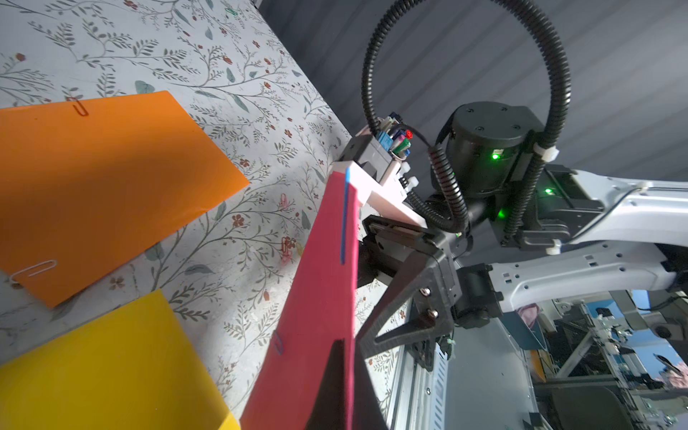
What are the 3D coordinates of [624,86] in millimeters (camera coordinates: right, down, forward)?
(537, -230, 460)

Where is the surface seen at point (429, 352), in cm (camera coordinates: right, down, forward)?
(15.5, 23.5, 43.9)

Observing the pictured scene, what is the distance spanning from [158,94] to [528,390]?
105.8cm

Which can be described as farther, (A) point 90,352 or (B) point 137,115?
(B) point 137,115

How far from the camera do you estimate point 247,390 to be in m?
0.232

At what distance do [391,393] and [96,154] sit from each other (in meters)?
0.443

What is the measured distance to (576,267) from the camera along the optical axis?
1.165 feet

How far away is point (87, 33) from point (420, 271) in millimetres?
428

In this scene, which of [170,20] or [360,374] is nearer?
[360,374]

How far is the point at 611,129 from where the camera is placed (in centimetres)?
49.6

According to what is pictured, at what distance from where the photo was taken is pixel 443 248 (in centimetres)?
18.3

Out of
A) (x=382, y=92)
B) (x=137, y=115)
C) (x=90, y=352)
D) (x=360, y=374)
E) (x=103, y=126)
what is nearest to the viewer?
(x=360, y=374)

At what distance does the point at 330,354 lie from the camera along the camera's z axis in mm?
86

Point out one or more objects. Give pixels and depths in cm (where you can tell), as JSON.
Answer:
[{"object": "pink document", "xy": [316, 291]}, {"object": "white paperclip", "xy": [33, 269]}, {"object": "orange paperclip", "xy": [77, 106], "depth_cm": 23.6}, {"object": "orange document", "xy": [94, 178], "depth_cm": 22.1}, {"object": "blue paperclip", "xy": [346, 219]}]

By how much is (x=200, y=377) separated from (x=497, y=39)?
27.73 inches

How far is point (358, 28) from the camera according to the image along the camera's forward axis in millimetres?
577

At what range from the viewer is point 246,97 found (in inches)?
16.21

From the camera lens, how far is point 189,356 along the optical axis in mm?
213
